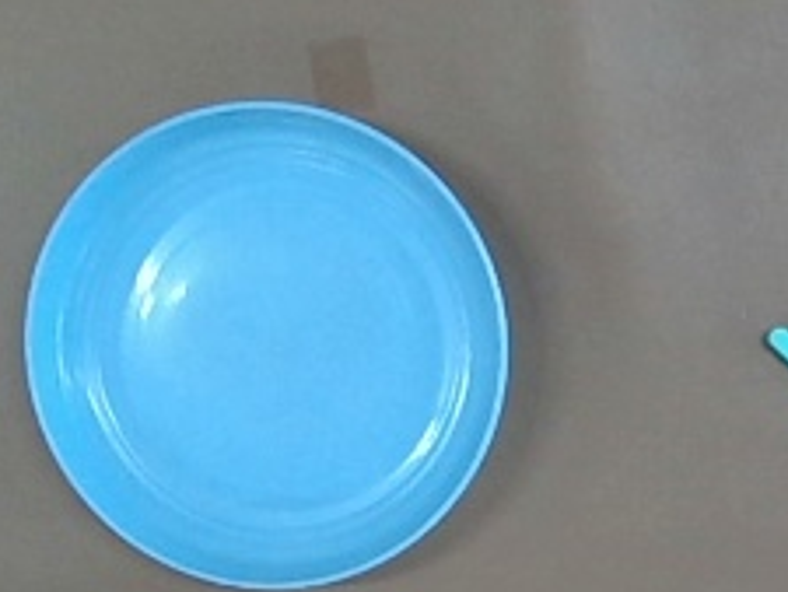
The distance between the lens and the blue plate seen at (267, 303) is 57 cm.
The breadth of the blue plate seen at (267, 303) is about 20 cm.
